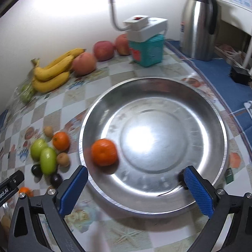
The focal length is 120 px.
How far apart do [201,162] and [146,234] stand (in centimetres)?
13.9

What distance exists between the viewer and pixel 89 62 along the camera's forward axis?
0.960ft

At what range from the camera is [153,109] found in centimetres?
21.6

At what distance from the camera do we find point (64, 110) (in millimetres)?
260

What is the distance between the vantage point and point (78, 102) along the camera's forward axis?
0.263 m

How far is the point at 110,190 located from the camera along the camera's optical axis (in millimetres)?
144

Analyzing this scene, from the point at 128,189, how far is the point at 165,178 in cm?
5.6

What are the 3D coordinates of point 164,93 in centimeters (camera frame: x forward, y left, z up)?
(21.9, -7.5, 6.5)

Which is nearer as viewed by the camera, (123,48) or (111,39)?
(123,48)

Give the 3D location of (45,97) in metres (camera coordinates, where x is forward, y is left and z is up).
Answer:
(0.316, 0.263, 0.096)

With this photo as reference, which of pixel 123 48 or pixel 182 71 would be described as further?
pixel 123 48

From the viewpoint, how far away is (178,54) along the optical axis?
0.315 meters

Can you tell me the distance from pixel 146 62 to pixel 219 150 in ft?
0.862

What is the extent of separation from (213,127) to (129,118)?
150mm

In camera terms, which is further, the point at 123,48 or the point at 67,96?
the point at 123,48

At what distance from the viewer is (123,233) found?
12.0cm

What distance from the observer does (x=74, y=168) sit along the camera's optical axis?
0.187 m
